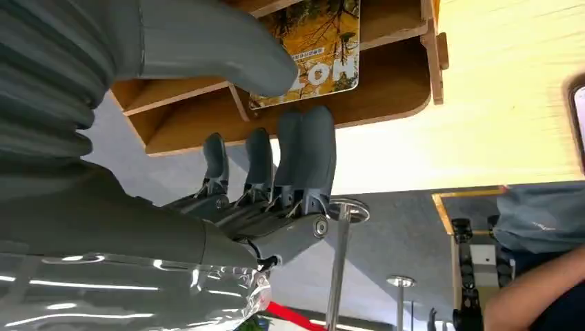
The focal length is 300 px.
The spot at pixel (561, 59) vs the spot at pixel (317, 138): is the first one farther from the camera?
Yes.
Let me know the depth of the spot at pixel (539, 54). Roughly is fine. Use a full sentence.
The distance between the lens and the spot at pixel (539, 54) is 229 mm.
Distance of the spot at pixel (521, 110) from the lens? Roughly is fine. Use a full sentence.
In camera coordinates, the spot at pixel (521, 110) has a depth of 278 mm.
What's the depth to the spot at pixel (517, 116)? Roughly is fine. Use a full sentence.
The estimated depth of the spot at pixel (517, 116) from the camera is 284 mm.
